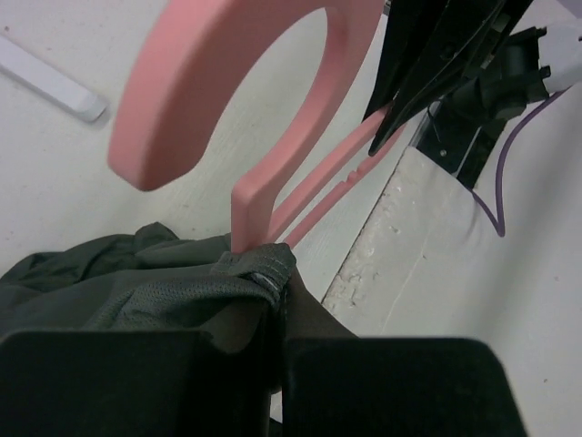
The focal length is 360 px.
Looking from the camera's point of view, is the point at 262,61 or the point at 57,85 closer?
the point at 57,85

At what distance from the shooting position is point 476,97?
1.552ft

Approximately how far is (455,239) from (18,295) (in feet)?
1.782

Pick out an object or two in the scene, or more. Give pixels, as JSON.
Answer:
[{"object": "hook", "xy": [226, 82]}]

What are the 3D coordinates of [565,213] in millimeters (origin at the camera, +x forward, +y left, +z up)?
(581, -445, 13)

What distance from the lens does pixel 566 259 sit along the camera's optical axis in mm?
572

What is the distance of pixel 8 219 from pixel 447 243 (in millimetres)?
557

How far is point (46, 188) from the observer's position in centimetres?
39.9

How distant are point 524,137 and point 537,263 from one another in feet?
0.676

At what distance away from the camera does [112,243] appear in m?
0.402

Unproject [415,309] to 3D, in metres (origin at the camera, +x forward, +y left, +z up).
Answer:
(0.495, -0.166, -0.123)

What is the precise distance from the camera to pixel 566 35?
37.7 centimetres

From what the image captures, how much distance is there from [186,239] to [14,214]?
189 millimetres

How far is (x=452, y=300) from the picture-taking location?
51.1 centimetres

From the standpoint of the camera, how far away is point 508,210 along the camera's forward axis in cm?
55.2

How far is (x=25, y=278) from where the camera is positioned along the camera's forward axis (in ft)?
1.225

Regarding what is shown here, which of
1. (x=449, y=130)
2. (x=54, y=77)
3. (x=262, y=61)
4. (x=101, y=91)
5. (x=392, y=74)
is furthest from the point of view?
(x=449, y=130)

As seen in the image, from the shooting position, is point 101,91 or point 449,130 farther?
point 449,130
